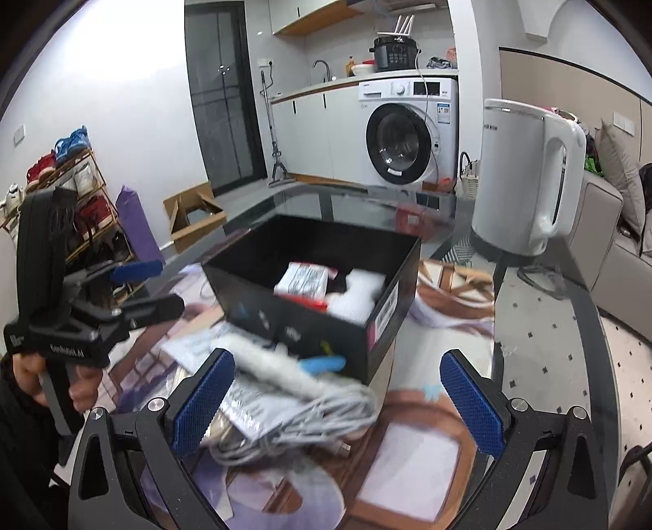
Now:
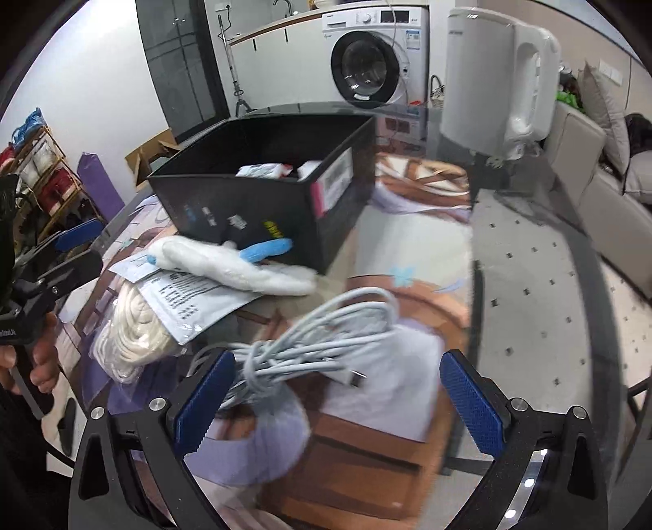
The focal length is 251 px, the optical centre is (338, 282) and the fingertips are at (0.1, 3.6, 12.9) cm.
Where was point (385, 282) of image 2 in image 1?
[417, 397]
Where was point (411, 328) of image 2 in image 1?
[435, 436]
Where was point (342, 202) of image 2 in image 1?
[387, 327]
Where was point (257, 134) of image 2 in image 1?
[309, 236]
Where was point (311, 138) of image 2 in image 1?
[359, 249]
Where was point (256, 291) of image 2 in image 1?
[313, 401]
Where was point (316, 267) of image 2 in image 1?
[361, 379]
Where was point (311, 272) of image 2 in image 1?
[357, 384]
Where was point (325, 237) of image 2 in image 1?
[372, 359]
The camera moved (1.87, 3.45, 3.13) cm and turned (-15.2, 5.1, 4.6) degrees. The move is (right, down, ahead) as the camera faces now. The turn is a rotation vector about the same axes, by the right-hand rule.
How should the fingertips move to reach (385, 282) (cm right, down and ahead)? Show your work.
In image 1: (417, 397)
Lens distortion: too large to triangulate
Depth by eye ≈ 16.3 cm
Right of the camera = (x - centre x) · depth / focal length = (385 - 338) · 16.3 / 251 = 3.1 cm
Down from the camera = (y - centre y) · depth / focal length = (282 - 282) · 16.3 / 251 = 0.0 cm
Offset = (right, down, depth) - fingertips = (3.1, 0.0, 16.3) - (0.1, 3.6, 12.9) = (3.0, -3.6, 3.4) cm
Would the fingertips close on that exact spot? no
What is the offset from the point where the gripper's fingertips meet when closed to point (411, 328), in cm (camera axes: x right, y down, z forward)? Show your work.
In image 1: (435, 436)
Lens distortion: too large to triangulate
Depth by eye ≈ 14.2 cm
Right of the camera ≈ 4.3 cm
Down from the camera ≈ 2.7 cm
Offset = (right, down, depth) - fingertips = (4.3, 2.7, 14.2) - (0.1, 3.6, 12.9) = (4.2, -0.9, 1.3) cm
Would the fingertips close on that exact spot? maybe
